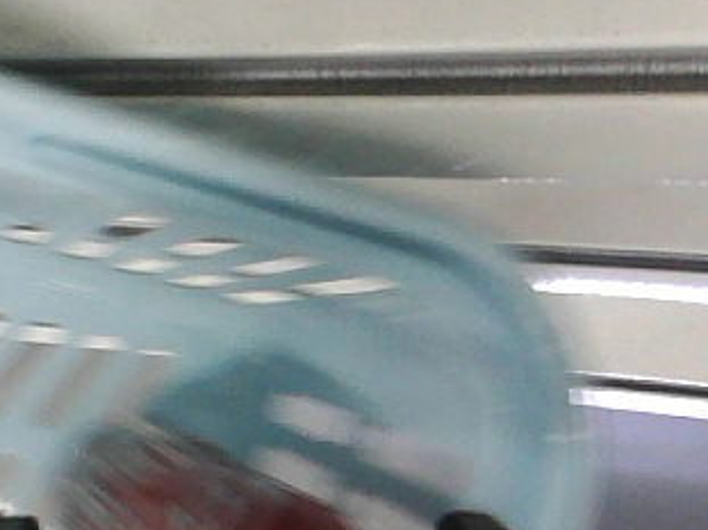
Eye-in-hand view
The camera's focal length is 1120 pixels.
how far away is point (533,333) from the camera in this shot
Roughly is fine. About 210 mm
Is point (110,497) more than 400 mm from where the picture was taken? No
closer to camera: point (269,119) or point (10,421)? Point (269,119)
If I'm looking through this camera, how far away is point (103,76)? Roughly is fine. About 244 mm
Please tell me the depth of point (513,408) as seen from the camera. Roughly is fine. About 219 mm
Find the distance between point (492,358) and the camera. Roughly is fine. About 221 mm
What's the spatial distance between point (269,119) and point (10,421)? Roughly is fine. About 143 mm
